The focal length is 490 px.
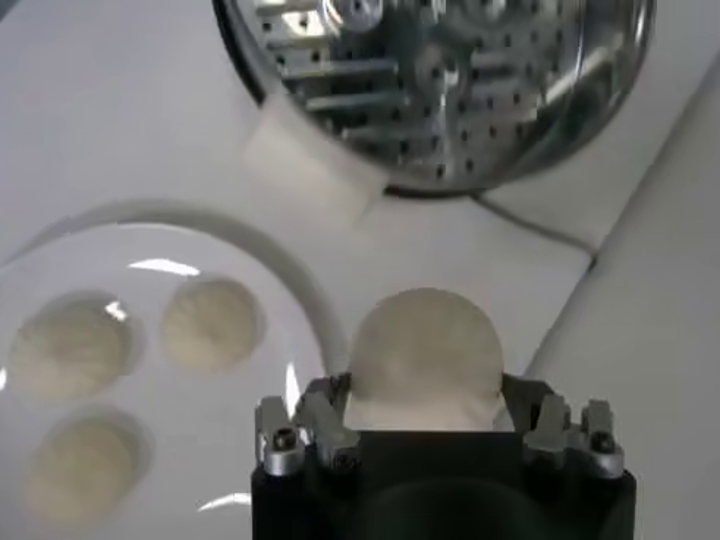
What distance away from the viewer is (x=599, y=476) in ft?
0.460

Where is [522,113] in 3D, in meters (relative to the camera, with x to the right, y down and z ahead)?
(0.127, -0.122, 0.369)

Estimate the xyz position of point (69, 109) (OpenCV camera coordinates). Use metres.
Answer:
(-0.251, -0.140, 0.447)

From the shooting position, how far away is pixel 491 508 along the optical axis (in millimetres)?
126

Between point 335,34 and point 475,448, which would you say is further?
point 335,34

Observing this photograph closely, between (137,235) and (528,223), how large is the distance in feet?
1.301

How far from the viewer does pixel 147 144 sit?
0.460m

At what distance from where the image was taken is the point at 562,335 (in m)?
0.543

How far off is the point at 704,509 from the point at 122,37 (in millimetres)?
850

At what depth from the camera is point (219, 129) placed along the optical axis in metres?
0.472

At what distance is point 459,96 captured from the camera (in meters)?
0.361

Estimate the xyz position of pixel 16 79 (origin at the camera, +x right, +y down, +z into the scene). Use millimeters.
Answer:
(-289, -161, 439)

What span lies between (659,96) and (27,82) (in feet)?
2.221

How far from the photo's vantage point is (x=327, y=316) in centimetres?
49.4

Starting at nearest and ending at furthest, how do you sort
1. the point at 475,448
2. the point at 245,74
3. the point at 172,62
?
the point at 475,448, the point at 245,74, the point at 172,62

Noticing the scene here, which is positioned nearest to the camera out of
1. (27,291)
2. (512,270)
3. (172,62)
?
(27,291)

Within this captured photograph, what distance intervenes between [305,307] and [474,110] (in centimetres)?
24.6

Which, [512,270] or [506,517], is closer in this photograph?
[506,517]

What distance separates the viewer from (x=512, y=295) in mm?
535

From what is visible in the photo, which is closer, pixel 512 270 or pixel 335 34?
pixel 335 34

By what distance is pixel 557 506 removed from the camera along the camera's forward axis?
129mm

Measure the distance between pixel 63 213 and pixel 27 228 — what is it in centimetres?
3.0

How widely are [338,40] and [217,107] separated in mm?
176
